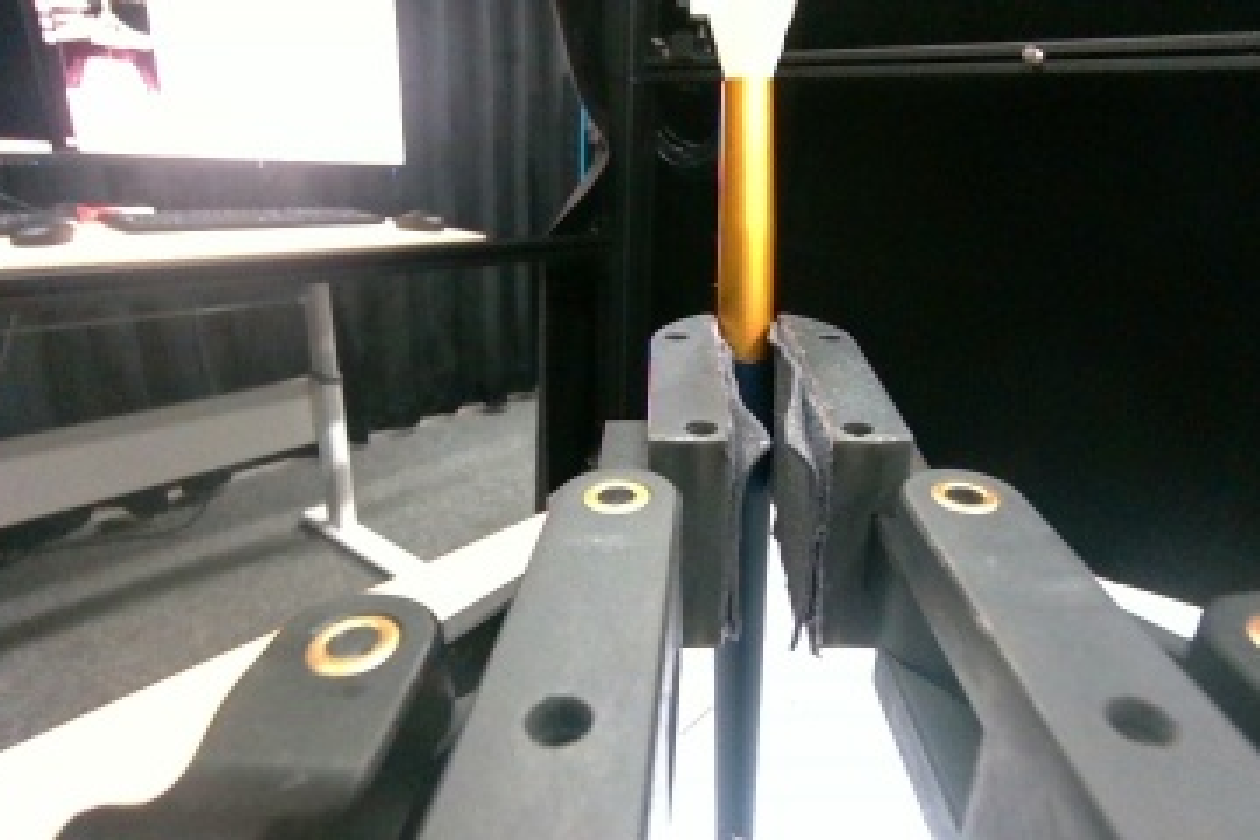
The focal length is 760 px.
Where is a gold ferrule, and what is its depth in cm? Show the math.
Pixel: (747, 141)
Edge pixels: (747, 78), (747, 362)
Size in pixels = 362 − 78 = 284 px
Real size ≈ 4.0 cm
Distance from the camera = focal length × real size / size in pixels = 760 × 4.0 / 284 = 10.7 cm
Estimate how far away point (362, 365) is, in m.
2.299
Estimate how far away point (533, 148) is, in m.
2.599
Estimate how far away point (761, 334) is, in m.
0.113
